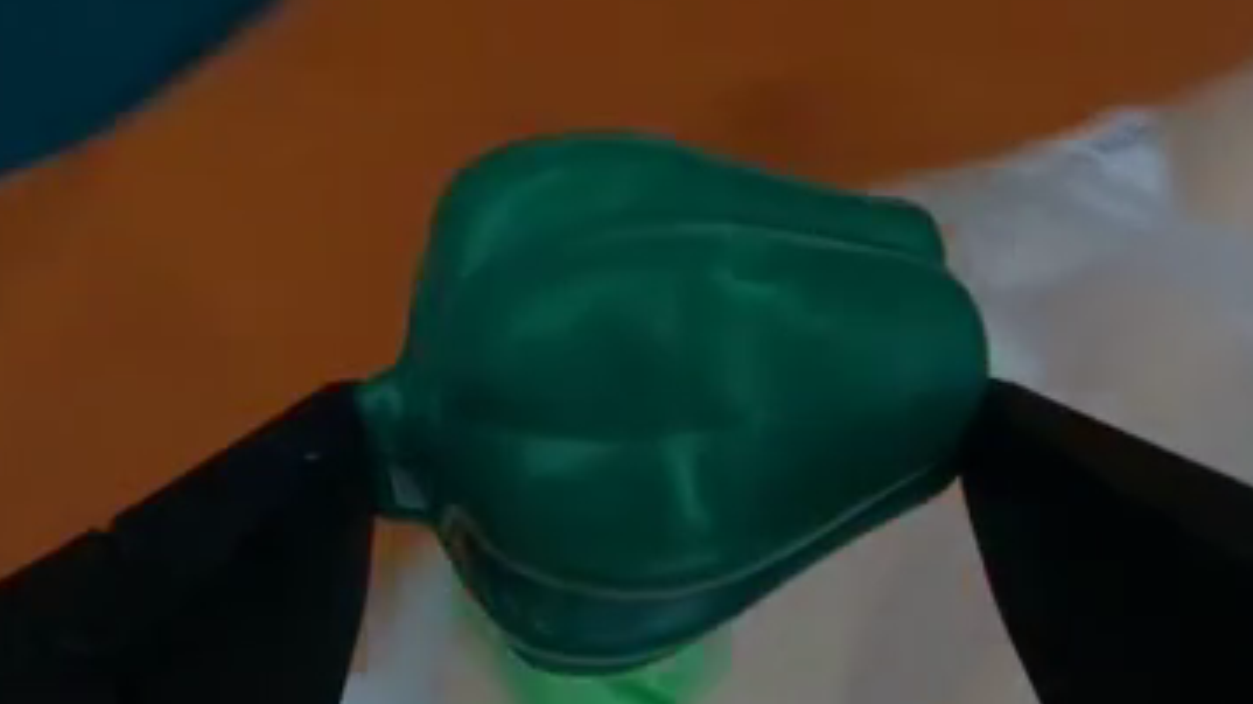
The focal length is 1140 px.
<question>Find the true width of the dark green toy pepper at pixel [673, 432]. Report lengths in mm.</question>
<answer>Probably around 49 millimeters.</answer>
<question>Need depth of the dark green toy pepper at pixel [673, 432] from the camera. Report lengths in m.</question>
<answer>Depth: 0.086 meters.</answer>
